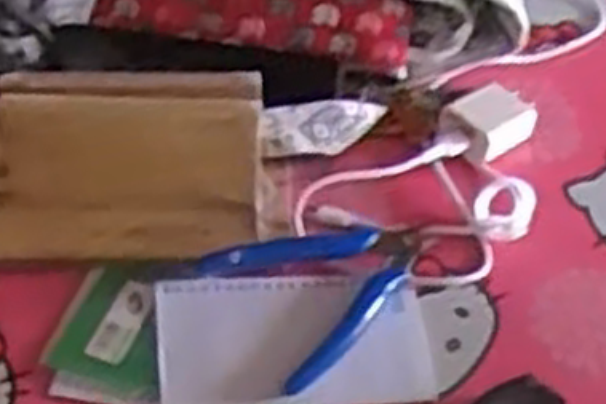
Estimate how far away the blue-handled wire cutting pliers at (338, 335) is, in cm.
63.0
